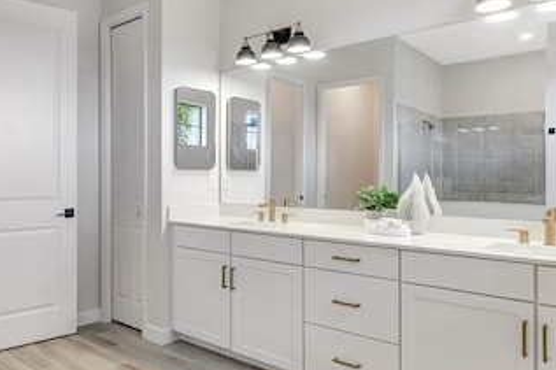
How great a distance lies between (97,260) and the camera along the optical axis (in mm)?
3506

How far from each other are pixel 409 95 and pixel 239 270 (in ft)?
4.67

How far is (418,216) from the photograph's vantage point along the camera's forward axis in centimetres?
252

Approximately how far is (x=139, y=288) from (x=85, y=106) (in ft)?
4.78

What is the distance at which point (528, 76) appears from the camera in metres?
2.44

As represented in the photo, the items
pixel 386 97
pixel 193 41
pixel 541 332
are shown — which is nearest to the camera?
pixel 541 332

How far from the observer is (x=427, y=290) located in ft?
6.98

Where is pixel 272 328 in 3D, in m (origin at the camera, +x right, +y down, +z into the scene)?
(-0.05, 0.80, 2.63)

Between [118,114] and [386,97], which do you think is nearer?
[386,97]

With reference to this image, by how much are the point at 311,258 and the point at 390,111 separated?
3.30 feet

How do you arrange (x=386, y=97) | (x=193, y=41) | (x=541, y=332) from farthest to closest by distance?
(x=193, y=41) → (x=386, y=97) → (x=541, y=332)

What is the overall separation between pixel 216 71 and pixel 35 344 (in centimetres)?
236

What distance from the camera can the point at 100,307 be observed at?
353 cm

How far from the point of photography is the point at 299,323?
2527mm

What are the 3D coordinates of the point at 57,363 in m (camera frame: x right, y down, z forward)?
(-1.37, 1.09, 2.70)

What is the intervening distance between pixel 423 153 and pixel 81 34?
2620 millimetres

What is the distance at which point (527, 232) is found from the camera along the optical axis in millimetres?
2322

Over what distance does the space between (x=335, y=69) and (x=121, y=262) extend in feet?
6.98

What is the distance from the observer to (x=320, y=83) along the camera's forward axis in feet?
10.2

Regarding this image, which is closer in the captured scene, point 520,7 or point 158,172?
point 520,7

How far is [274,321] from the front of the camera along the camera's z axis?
8.60 ft

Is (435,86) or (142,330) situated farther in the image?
(142,330)

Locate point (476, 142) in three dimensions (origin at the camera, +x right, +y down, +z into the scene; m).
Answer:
(1.01, -0.23, 2.57)
